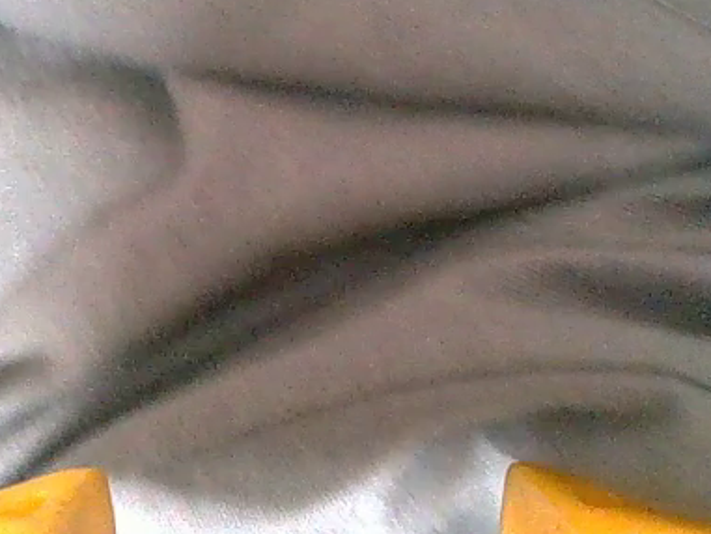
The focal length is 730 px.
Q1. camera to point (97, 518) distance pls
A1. It's about 9 centimeters away.

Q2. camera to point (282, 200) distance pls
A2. It's about 11 centimeters away.

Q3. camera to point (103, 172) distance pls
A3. It's about 11 centimeters away.

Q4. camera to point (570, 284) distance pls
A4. It's about 11 centimeters away.

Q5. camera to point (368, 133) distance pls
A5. It's about 11 centimeters away.

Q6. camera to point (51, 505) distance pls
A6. It's about 8 centimeters away.

